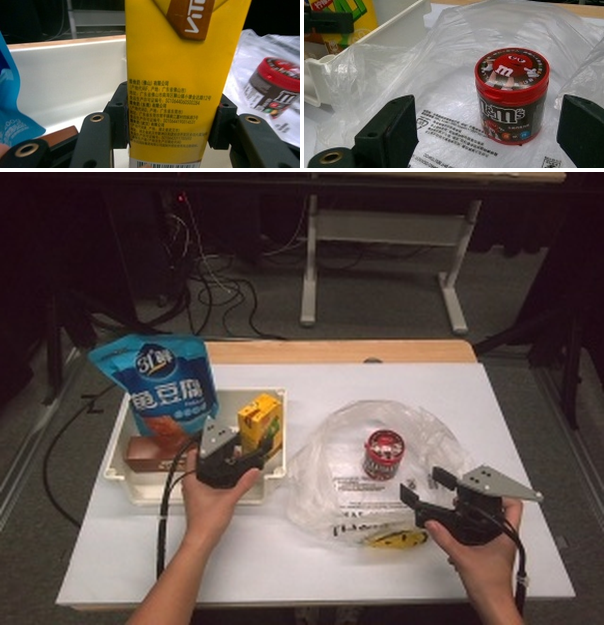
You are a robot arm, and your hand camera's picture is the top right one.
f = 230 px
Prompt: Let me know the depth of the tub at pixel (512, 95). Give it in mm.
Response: 177 millimeters

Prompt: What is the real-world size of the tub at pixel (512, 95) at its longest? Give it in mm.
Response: 93 millimeters

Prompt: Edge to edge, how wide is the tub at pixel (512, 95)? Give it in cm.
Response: 5.7 centimeters

